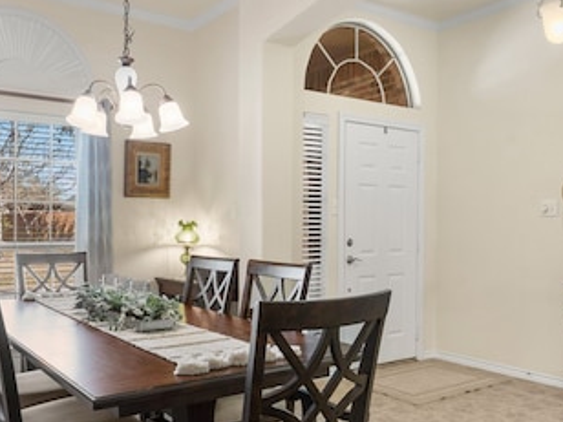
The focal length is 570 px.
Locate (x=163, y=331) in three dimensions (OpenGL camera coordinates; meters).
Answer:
(-0.50, -0.50, -2.32)

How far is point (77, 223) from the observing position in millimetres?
4212

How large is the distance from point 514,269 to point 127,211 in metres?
3.11

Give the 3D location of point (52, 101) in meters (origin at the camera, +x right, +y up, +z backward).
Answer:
(-1.73, 0.82, -4.13)

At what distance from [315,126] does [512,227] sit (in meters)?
1.75

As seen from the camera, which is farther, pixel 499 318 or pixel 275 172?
pixel 499 318

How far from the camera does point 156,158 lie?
15.3 feet

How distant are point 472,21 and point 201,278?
333 centimetres

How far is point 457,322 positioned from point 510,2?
8.64ft

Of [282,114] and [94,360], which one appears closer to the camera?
[94,360]

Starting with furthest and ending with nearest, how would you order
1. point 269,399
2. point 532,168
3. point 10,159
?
1. point 532,168
2. point 10,159
3. point 269,399

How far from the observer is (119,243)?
446cm

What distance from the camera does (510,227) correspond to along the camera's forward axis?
189 inches

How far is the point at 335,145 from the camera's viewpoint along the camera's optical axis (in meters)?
4.69

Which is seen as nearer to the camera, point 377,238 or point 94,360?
point 94,360

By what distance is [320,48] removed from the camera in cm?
464

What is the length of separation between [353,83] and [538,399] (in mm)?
2722

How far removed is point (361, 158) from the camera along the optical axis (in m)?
4.84

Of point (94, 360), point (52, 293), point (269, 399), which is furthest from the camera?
point (52, 293)

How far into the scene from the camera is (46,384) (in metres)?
2.44

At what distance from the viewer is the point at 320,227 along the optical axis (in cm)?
462

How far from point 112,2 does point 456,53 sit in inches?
116

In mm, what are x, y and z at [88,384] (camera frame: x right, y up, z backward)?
(-561, -504, -1582)
